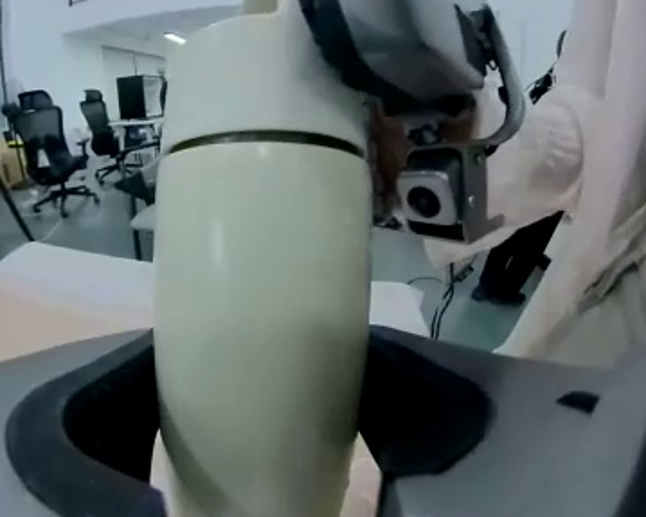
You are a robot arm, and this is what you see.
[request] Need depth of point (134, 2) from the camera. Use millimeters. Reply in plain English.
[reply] Point (134, 2) sits 2311 millimeters from the camera.
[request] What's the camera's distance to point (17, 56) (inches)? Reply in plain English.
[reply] From the viewpoint of this photo, point (17, 56) is 63.3 inches away.
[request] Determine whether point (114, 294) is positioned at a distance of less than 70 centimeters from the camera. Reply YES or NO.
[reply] YES
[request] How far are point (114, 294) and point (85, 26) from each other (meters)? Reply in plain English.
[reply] A straight line from point (114, 294) to point (85, 26) would be 5.539 meters long.
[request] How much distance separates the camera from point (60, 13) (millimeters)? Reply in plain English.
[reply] Point (60, 13) is at a depth of 1961 millimeters.
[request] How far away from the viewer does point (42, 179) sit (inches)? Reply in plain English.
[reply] Point (42, 179) sits 57.4 inches from the camera.
